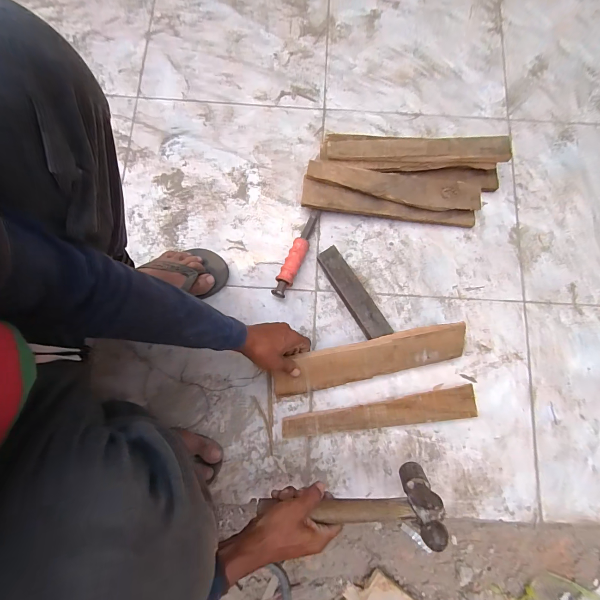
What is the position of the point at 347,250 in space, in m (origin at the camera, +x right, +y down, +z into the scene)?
(0.094, -0.098, 0.634)

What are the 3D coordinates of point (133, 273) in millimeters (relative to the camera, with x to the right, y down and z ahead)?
(-176, -28, 339)

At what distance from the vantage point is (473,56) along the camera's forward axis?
2.411 ft

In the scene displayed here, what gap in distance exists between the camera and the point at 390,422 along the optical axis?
55.7cm

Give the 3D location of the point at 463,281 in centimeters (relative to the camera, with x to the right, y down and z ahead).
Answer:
(32.0, -3.6, 62.4)

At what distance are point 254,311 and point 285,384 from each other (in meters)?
0.146

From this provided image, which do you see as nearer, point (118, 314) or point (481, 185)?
point (118, 314)

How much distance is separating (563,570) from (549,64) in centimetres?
103.0

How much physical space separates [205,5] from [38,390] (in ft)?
2.894

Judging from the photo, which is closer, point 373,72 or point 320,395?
point 320,395

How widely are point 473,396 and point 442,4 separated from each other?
0.893 meters

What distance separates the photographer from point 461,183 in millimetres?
628

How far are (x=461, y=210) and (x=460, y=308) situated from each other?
190 millimetres

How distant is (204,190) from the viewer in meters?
0.651

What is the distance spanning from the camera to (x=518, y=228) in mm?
650

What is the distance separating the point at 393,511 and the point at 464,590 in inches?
12.04

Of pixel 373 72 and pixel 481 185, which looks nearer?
pixel 481 185

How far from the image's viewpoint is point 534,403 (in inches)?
23.07

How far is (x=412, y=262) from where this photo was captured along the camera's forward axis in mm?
631

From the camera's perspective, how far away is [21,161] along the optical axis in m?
0.235

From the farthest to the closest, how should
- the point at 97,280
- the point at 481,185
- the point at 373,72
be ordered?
the point at 373,72
the point at 481,185
the point at 97,280

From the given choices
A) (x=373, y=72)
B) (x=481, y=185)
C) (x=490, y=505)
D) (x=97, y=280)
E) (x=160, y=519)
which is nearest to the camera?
(x=160, y=519)

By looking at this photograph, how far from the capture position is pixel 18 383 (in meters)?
0.271
